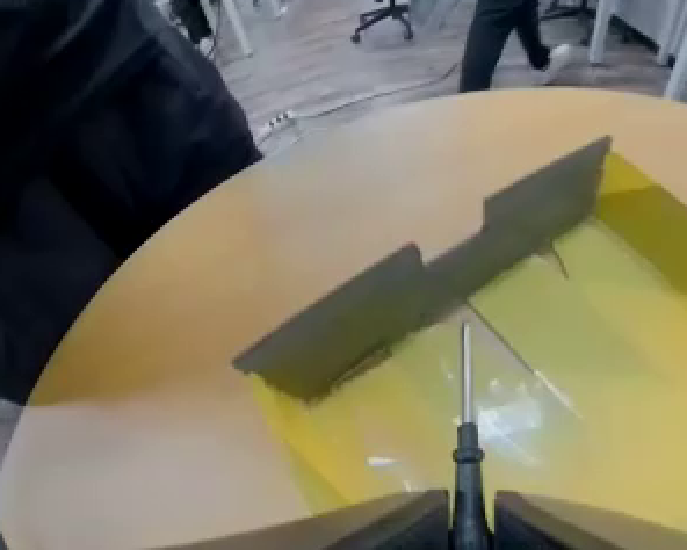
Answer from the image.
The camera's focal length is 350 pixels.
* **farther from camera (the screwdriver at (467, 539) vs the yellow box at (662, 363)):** the yellow box
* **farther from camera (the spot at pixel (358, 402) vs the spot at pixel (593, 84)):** the spot at pixel (593, 84)
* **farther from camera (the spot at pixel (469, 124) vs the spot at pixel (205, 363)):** the spot at pixel (469, 124)
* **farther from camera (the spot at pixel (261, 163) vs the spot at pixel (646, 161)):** the spot at pixel (261, 163)
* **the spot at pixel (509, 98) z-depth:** 26 cm
